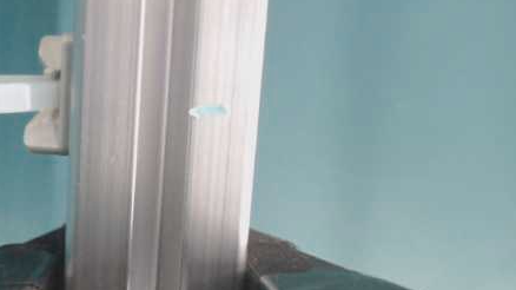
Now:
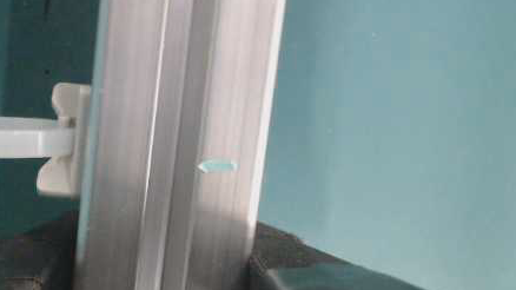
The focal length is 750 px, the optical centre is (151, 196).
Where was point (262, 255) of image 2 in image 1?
on the gripper
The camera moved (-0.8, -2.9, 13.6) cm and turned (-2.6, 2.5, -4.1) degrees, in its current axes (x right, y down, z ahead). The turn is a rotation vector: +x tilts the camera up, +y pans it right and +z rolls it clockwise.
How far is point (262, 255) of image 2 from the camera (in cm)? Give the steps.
Match in image 1: it moves with the camera, so can't triangulate
Estimated depth ≈ 11.7 cm
